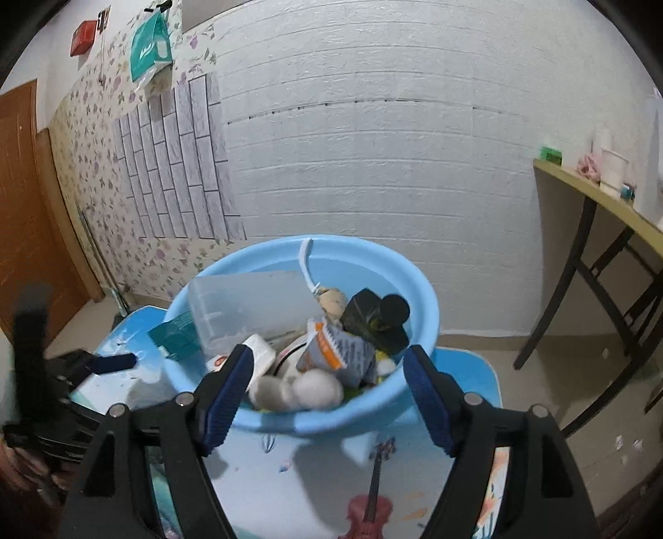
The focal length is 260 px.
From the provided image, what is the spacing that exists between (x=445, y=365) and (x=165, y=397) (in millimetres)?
325

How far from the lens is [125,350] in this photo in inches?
11.54

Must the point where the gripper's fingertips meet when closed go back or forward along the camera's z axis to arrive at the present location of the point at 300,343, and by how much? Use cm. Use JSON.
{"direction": "forward", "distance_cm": 5.2}

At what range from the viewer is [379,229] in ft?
2.319

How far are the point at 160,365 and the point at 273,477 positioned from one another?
21.4 centimetres

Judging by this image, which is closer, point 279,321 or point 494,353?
point 279,321

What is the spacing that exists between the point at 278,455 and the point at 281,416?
3.91 inches

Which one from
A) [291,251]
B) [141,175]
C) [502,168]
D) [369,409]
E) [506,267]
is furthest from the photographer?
[141,175]

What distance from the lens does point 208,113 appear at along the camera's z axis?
23.34 inches

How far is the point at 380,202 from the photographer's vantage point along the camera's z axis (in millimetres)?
661

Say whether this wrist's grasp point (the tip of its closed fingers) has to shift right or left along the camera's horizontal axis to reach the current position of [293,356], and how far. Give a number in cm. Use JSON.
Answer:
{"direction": "left", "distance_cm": 2.5}

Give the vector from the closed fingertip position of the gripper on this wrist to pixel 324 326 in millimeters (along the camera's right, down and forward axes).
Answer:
(-4, -9, 15)

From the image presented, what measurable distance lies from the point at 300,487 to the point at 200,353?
0.141 meters

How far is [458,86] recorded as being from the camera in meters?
0.422

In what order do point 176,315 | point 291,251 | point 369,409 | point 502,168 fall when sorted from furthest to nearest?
1. point 502,168
2. point 291,251
3. point 176,315
4. point 369,409

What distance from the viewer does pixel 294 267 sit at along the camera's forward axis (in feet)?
1.069

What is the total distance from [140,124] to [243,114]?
49.9 centimetres

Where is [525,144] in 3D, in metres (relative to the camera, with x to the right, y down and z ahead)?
(0.516, -0.355, 0.444)

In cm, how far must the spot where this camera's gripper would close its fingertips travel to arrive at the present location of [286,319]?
8.4

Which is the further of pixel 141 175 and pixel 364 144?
pixel 141 175

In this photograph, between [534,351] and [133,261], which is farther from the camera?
[133,261]

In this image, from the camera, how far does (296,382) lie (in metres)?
0.120

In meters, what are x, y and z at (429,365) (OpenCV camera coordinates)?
(0.040, 0.035, 0.093)

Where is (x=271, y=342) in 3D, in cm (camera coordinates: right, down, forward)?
(-4.5, 4.9, 19.0)

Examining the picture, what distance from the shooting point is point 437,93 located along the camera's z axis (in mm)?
450

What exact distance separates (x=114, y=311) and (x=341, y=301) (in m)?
1.764

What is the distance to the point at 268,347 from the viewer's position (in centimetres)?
14.8
